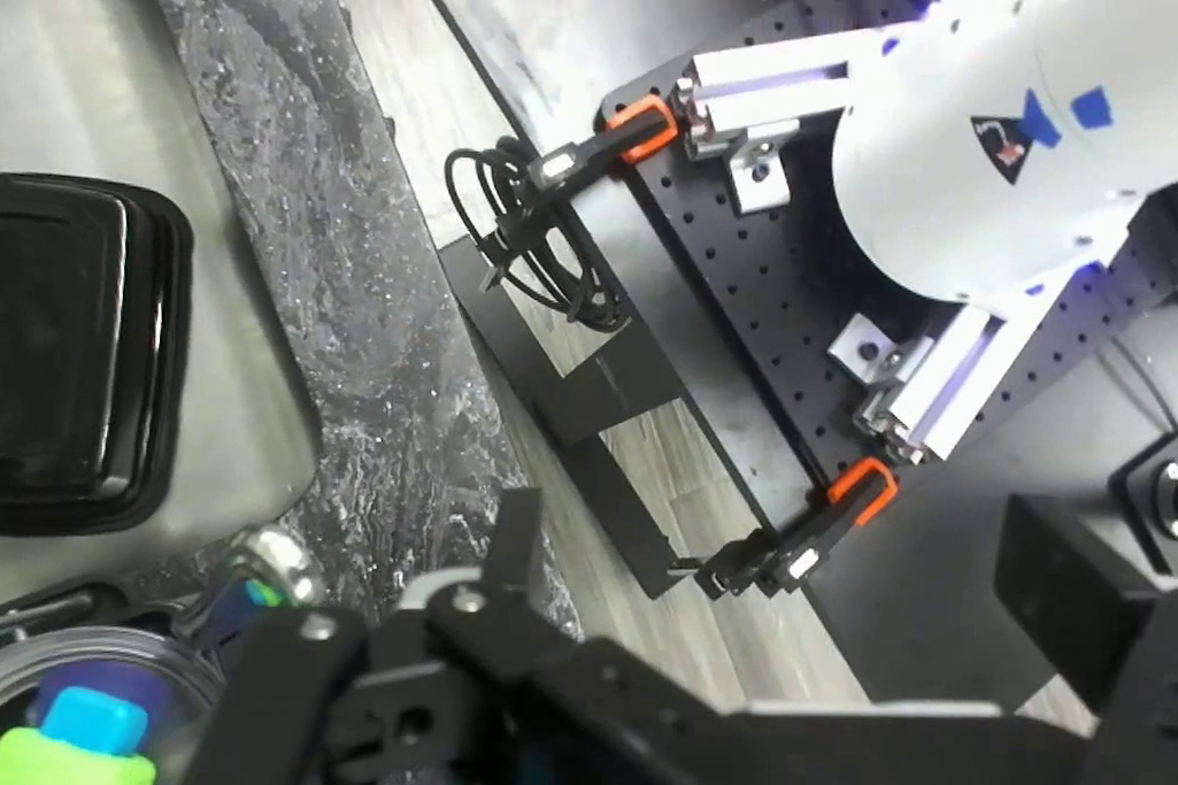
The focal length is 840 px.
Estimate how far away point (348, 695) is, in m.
0.101
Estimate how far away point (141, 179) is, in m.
0.560
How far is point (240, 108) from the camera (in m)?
0.433
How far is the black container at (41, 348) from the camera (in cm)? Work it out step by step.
Actual size ≈ 21.8 cm
Edges: (20, 535), (62, 177)
Apparent size = √((62 − 20)² + (535 − 177)²) = 360 px
Depth = focal length × actual size / apparent size = 840 × 21.8 / 360 = 50.9 cm
